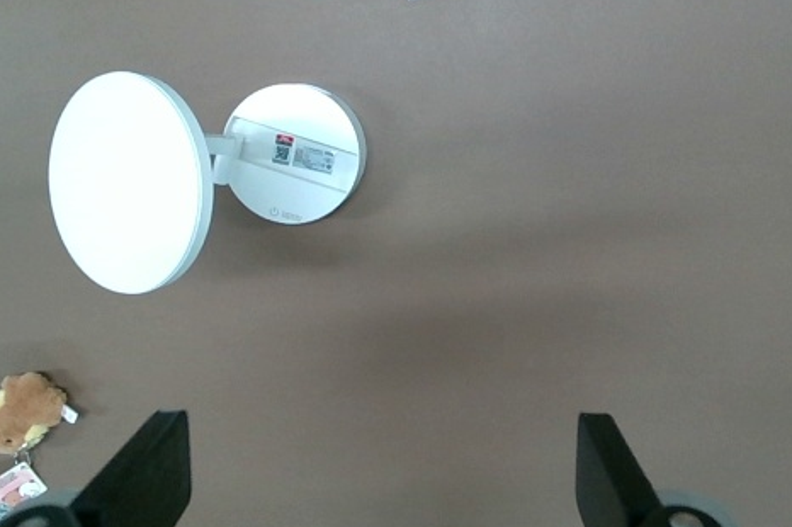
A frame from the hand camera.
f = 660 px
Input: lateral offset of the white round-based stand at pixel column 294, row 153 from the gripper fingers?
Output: 10.1 centimeters to the left
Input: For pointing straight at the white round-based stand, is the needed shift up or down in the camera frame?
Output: Up
